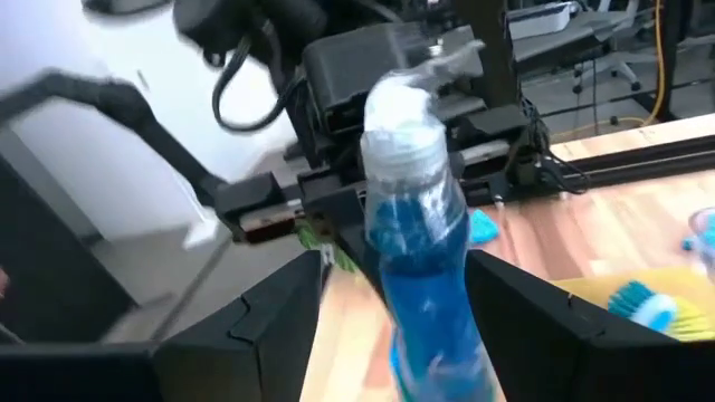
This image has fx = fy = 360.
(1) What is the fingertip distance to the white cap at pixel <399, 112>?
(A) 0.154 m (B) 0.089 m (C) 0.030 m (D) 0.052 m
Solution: D
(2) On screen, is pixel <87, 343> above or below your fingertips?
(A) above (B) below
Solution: B
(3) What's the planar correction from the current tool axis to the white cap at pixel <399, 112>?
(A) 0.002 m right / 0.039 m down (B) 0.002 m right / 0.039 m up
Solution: B
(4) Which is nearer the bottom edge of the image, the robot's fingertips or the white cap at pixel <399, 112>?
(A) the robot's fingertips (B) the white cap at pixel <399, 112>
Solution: A
